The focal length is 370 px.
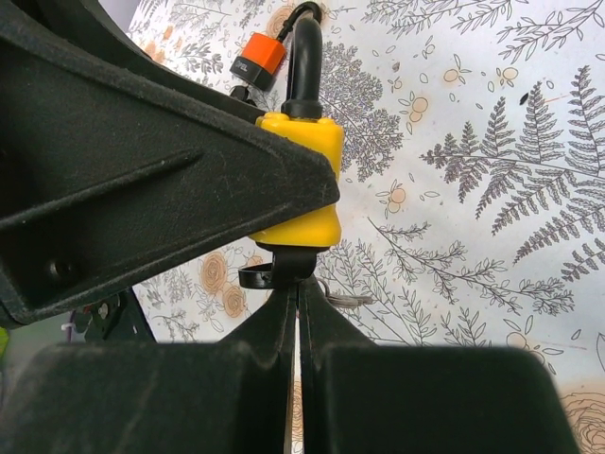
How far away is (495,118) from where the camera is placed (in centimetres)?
20.5

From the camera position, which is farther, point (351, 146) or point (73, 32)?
point (351, 146)

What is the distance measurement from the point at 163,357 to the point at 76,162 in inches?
2.92

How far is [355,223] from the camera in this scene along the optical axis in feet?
0.836

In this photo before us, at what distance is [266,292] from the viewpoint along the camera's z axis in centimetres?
30.0

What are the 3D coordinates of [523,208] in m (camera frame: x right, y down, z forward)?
(0.114, -0.012, 0.190)

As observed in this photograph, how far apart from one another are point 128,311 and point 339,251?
0.320 m

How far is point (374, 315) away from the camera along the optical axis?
0.771ft

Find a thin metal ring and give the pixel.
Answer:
[348,299]

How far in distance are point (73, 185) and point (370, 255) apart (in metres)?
0.186

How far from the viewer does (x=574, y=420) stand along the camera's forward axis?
164mm

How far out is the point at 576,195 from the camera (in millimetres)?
176

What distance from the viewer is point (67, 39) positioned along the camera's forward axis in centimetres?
8.9

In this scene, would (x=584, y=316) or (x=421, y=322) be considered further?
(x=421, y=322)

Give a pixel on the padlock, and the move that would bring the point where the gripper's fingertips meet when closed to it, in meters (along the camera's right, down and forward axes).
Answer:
[317, 228], offset (0.005, -0.020, -0.047)

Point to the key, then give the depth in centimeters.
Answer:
(301, 264), 10.7 centimeters

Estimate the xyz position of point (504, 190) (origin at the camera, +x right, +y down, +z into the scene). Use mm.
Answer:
(108, -22, 197)

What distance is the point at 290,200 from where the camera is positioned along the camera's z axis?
0.311 ft

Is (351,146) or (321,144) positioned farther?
(351,146)
